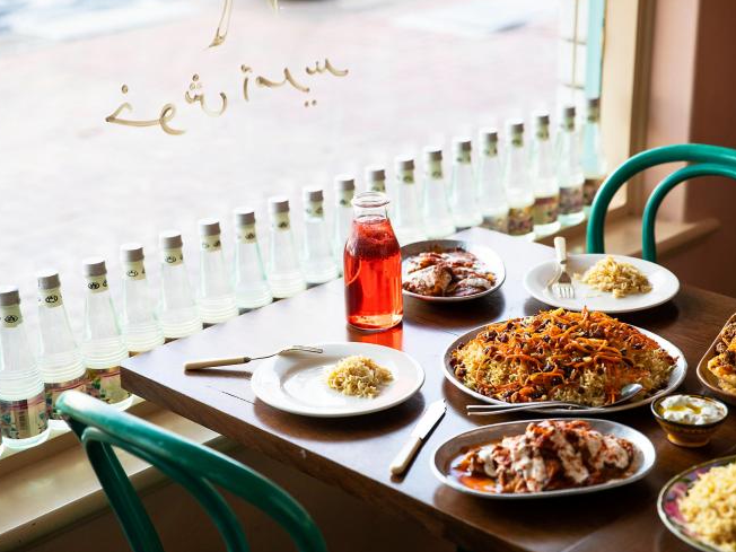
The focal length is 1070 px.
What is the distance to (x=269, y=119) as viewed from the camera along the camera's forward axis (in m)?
2.11

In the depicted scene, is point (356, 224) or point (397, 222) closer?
point (356, 224)

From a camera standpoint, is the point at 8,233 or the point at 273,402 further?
the point at 8,233

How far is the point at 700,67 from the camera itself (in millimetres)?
2648

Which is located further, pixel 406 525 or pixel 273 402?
pixel 406 525

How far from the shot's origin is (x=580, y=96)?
9.01ft

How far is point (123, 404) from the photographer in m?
1.85

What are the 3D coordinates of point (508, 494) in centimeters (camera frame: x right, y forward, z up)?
(15, 113, -23)

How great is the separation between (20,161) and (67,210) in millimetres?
126

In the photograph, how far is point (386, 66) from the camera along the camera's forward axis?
2341mm

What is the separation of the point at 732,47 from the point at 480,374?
1.69 metres

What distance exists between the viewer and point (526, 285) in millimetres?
1722

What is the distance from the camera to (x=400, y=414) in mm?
1374

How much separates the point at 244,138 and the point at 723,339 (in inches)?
41.1

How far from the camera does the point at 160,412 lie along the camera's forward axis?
78.1 inches

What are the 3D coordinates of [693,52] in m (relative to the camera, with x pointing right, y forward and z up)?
(0.80, 2.62, 0.55)

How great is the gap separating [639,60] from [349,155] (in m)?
0.85

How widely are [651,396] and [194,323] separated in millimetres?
857

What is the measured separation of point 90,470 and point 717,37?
1.84m

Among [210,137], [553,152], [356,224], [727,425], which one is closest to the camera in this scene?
[727,425]

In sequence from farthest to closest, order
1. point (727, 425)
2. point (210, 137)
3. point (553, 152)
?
1. point (553, 152)
2. point (210, 137)
3. point (727, 425)

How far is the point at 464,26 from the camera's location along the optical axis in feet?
8.23

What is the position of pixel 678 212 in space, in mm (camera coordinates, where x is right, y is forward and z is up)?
(813, 2793, 165)
